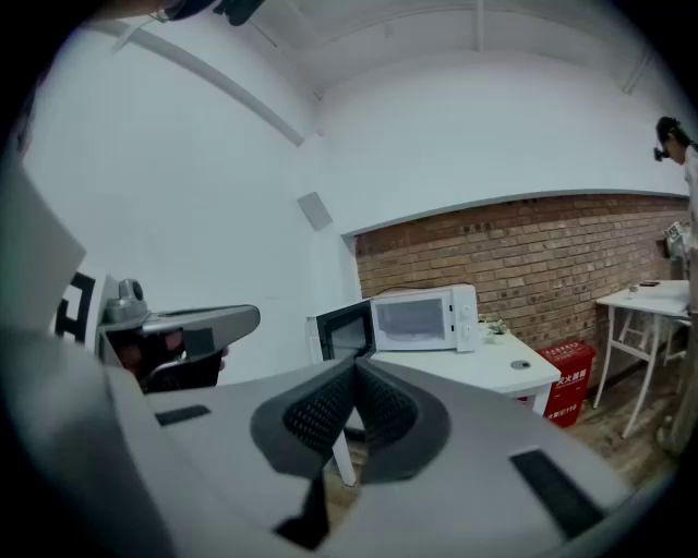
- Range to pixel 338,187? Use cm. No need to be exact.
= 104
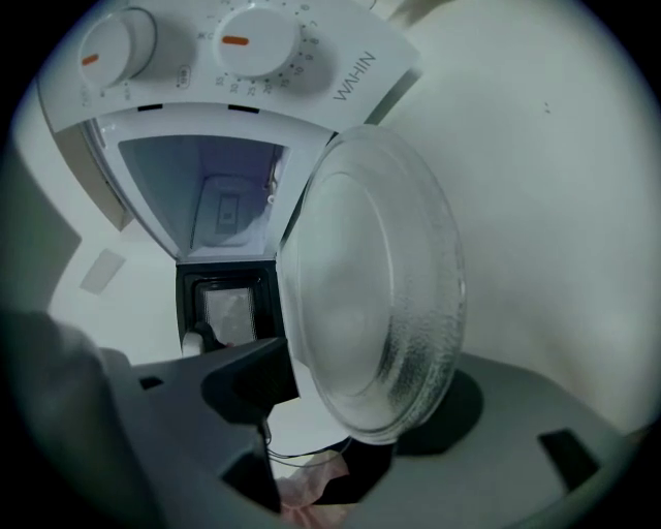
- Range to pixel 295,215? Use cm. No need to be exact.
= 27
